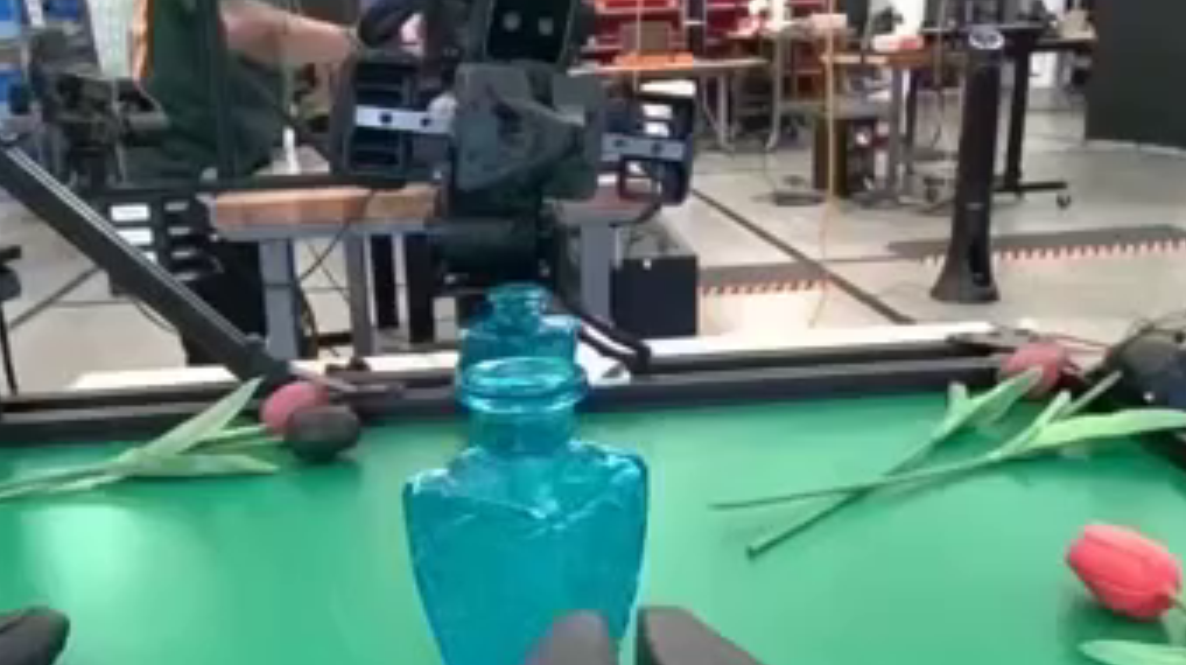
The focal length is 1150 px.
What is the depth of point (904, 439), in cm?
68.0
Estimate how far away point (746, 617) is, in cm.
48.5
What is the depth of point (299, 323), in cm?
210.8
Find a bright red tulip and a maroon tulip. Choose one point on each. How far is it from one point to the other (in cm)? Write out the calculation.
Bright red tulip: pixel (1121, 565), depth: about 45.9 cm
Maroon tulip: pixel (1037, 358), depth: about 72.1 cm
Difference in the image plane: about 14.2 cm
Depth difference = 72.1 - 45.9 = 26.2 cm
Straight-line distance = sqrt(difference in the image plane^2 + depth difference^2) = sqrt(14.2^2 + 26.2^2) = 29.8 cm
